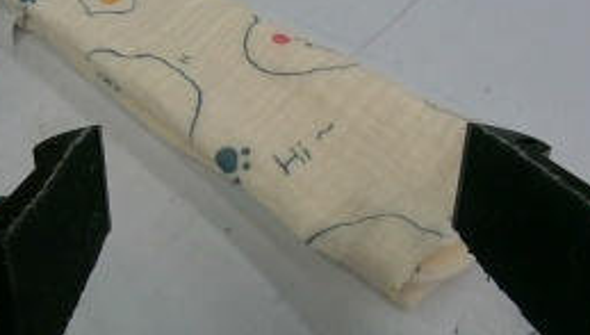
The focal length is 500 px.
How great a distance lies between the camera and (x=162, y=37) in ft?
0.70

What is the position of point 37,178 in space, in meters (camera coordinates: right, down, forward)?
(-0.041, 0.002, 0.075)

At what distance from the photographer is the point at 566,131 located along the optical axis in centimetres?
19.7

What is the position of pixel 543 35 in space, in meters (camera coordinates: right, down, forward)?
(0.105, -0.057, 0.224)

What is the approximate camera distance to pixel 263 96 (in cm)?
19.2

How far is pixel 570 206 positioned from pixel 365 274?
0.08 m

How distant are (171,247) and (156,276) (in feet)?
0.04

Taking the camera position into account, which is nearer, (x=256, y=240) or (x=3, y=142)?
(x=256, y=240)

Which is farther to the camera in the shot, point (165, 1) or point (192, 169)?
point (165, 1)

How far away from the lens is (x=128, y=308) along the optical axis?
0.564ft

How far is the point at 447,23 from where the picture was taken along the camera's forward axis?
23.3cm

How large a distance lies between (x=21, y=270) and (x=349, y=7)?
0.697 feet

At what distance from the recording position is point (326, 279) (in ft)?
0.57

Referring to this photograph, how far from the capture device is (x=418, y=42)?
0.751ft

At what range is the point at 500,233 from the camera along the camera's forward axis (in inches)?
3.76

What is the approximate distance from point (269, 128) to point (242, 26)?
5.7 centimetres

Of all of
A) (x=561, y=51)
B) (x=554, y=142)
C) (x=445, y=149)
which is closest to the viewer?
(x=445, y=149)

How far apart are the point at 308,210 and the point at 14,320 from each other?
0.11m

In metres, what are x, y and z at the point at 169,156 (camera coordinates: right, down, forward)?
(-0.054, -0.005, 0.206)

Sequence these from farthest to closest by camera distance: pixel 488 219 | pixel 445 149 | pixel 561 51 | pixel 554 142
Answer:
pixel 561 51, pixel 554 142, pixel 445 149, pixel 488 219

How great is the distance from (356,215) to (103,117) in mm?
130

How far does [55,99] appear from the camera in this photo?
0.23 meters

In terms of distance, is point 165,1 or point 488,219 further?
point 165,1
